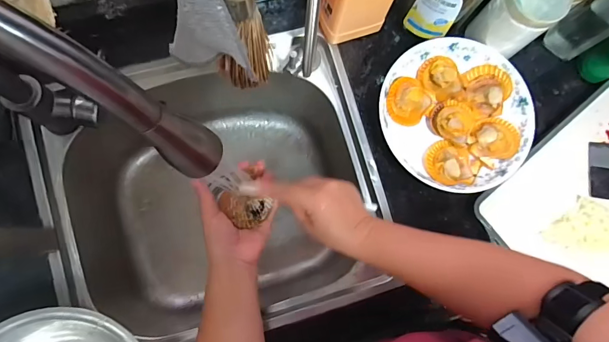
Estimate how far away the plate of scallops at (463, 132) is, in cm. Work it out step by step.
Opposite edges: (378, 115), (535, 115)
True span: about 23.1 cm
Span in pixels = 535 - 378 = 157 px
Focal length: about 380 px
Depth = focal length * true span / span in pixels = 380 * 23.1 / 157 = 55.9 cm
